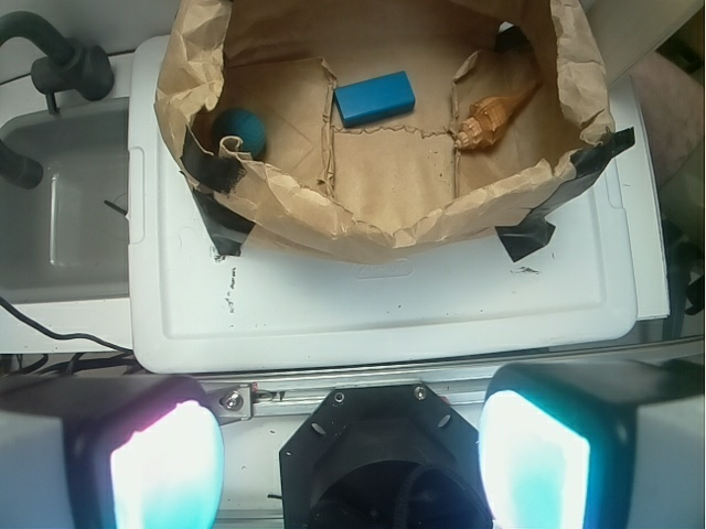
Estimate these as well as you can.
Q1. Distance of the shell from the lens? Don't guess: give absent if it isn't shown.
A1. From the viewpoint of this photo, the shell is 261 millimetres away.

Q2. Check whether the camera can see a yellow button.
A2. Nope

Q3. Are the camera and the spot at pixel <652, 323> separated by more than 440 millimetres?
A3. Nope

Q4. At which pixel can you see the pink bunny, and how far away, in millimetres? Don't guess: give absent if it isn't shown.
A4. absent

